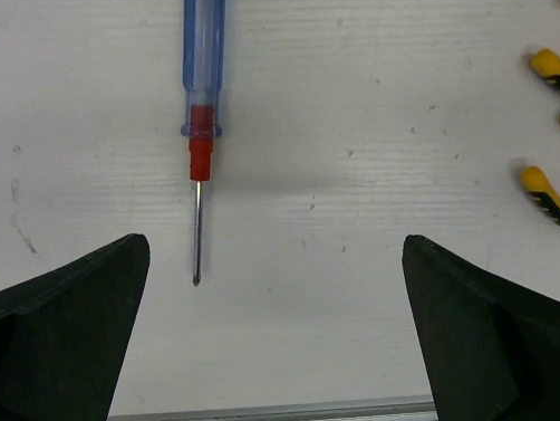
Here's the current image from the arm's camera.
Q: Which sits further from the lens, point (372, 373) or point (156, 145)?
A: Point (372, 373).
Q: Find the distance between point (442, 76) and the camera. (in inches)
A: 8.8 inches.
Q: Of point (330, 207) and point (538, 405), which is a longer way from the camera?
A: Point (330, 207).
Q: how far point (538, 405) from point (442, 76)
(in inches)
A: 7.5 inches.
